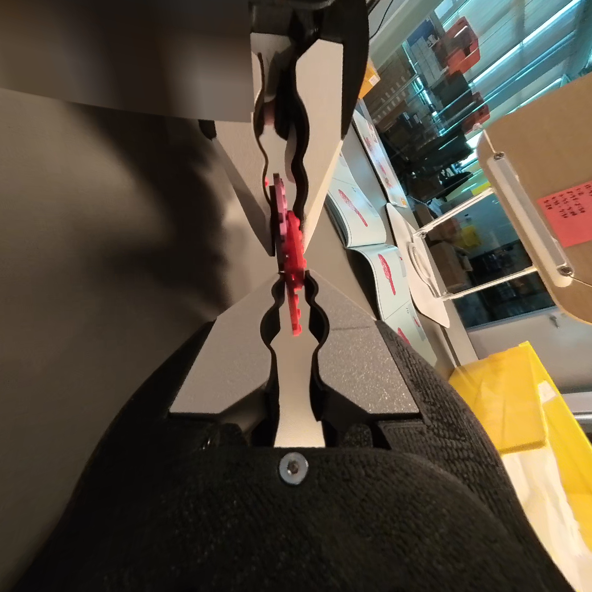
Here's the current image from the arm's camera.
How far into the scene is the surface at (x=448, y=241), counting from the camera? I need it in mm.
2886 mm
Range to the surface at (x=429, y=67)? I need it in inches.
114 in
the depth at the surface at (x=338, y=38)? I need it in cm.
12 cm
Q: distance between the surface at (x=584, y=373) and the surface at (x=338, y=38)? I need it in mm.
4330 mm
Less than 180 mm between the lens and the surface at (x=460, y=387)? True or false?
False
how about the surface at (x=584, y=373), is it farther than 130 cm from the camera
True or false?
True
